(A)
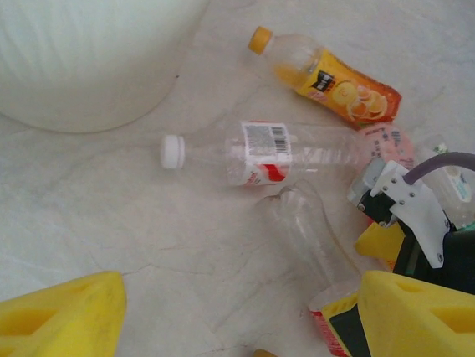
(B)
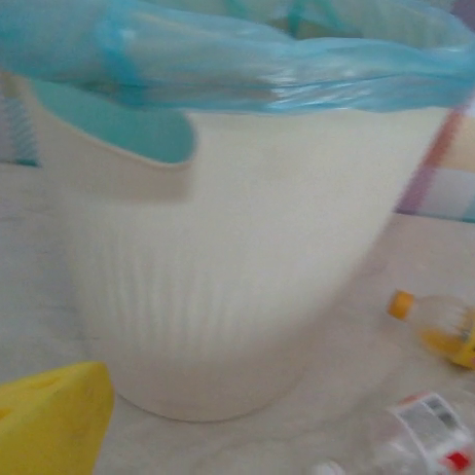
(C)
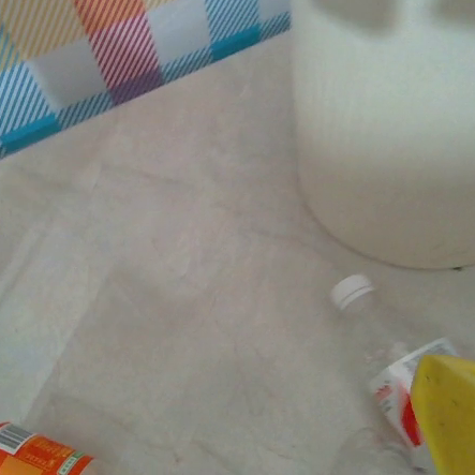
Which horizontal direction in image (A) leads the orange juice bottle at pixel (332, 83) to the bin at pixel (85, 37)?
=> left
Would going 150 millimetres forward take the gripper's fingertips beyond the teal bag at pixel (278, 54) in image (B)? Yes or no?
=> yes
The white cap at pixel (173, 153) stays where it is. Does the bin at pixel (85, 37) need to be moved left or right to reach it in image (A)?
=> right
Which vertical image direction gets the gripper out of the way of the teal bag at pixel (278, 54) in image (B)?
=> down
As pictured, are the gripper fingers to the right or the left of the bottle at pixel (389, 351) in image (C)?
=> left
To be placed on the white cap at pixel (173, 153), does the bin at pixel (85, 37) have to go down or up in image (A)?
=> down
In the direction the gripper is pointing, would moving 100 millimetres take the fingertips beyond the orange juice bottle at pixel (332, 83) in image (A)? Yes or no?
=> no
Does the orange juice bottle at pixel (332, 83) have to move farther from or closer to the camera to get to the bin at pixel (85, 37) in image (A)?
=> closer
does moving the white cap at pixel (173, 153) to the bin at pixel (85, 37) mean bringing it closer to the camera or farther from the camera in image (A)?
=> closer
